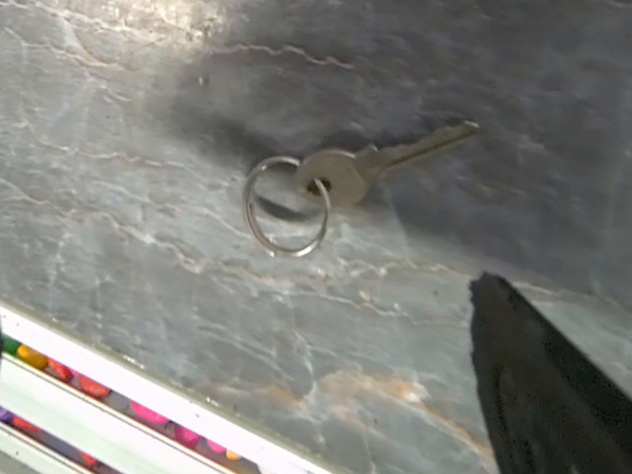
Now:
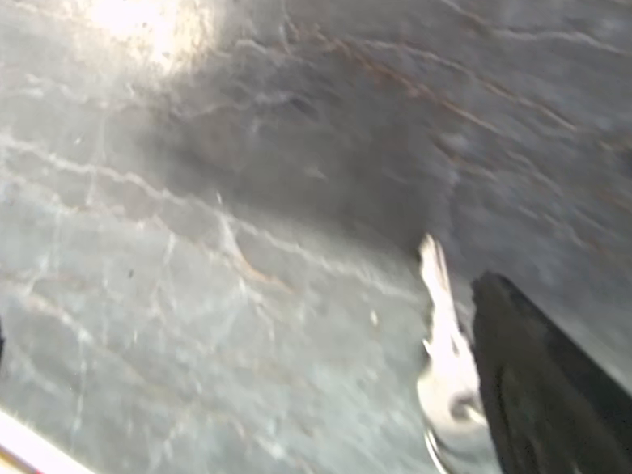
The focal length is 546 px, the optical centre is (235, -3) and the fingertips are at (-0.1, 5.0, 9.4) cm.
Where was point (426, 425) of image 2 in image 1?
[257, 175]
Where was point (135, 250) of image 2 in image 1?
out of view
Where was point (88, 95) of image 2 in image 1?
out of view
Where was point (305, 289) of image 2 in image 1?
[140, 67]
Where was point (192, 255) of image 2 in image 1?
[43, 58]
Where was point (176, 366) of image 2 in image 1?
[51, 173]
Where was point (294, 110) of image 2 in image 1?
out of view
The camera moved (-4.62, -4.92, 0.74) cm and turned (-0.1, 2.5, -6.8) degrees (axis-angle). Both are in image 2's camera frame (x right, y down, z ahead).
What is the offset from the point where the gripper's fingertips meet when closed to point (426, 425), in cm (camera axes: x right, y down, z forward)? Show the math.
Match in image 1: (257, 175)
Lens distortion: small
Without the rotation = (257, 175) rotated by (0.1, -2.5, 6.8) degrees = (212, 174)
Disparity in y = 174 - 425 = -251 px
Pixels from centre = 174 - (-3) = 177 px
Depth = (focal length * move down - pixels from centre * move ahead) / disparity = (546 * (-4.92) - 177 * 0.74) / (-251) = (-2686.32 - 130.98) / (-251) = -2817.3 / (-251) = 11.2 cm
Right of the camera: about 3.9 cm
Down from the camera: about 8.2 cm
Offset = (right, down, depth) - fingertips = (3.9, 8.2, 11.2) - (-0.1, 5.0, 9.4) = (4.0, 3.2, 1.8) cm
Would the fingertips close on that exact spot? no
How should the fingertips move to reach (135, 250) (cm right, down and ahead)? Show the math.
Match in image 1: out of view, so can't triangulate
Depth by eye: about 13.4 cm
Right of the camera: about -2.5 cm
Down from the camera: about 5.8 cm
Offset = (right, down, depth) - fingertips = (-2.5, 5.8, 13.4) - (-0.1, 5.0, 9.4) = (-2.4, 0.8, 4.0) cm
Would the fingertips close on that exact spot? no
